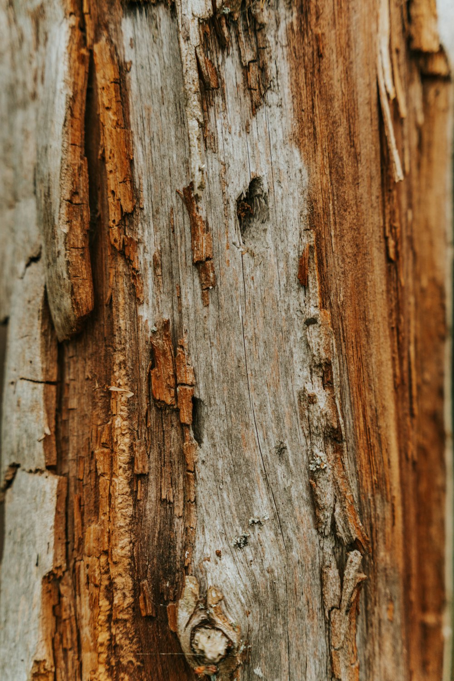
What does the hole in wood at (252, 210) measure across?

0.7 inches

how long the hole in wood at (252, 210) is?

1.3 inches

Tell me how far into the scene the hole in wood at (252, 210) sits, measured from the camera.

9.9 inches

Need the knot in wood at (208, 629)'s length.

2.0 inches

